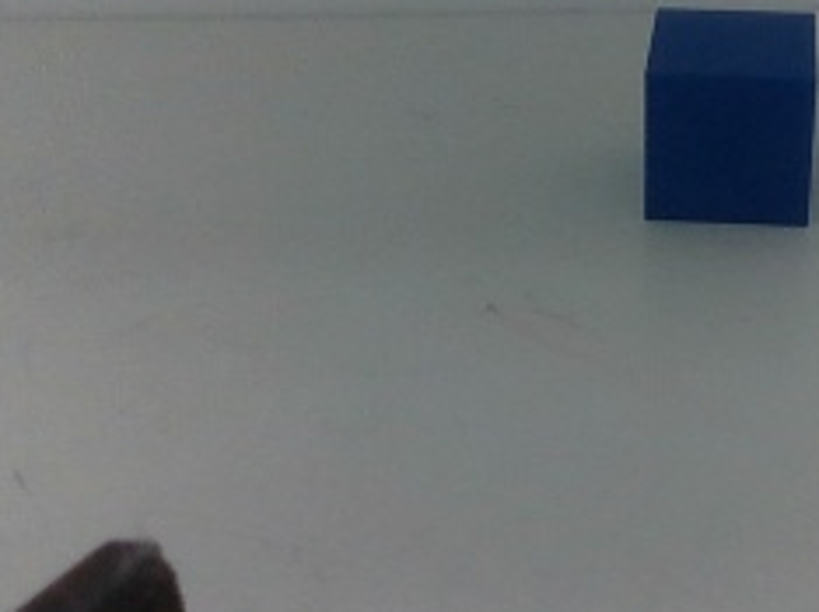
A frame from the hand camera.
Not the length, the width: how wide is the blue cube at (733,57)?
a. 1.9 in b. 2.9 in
a
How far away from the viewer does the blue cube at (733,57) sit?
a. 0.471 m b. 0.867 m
a
